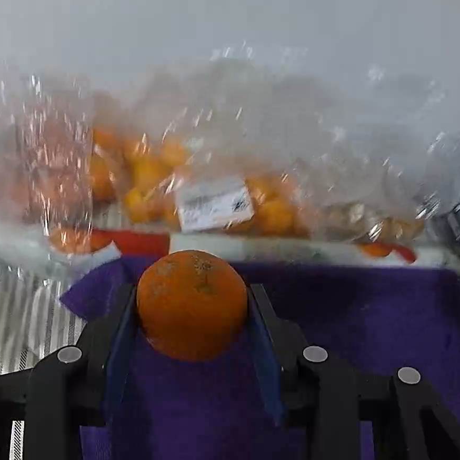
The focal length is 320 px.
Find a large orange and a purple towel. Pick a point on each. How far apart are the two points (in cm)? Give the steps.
Large orange: at (191, 297), depth ≈ 10.1 cm
Purple towel: at (191, 452), depth ≈ 14.9 cm
Difference across the image ≈ 11.3 cm
Depth difference = 14.9 − 10.1 = 4.8 cm
Straight-line distance = √(difference across the image² + depth difference²) = √(11.3² + 4.8²) = 12.3 cm
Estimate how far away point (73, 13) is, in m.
0.216
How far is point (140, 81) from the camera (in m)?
0.260
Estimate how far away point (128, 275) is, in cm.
18.8
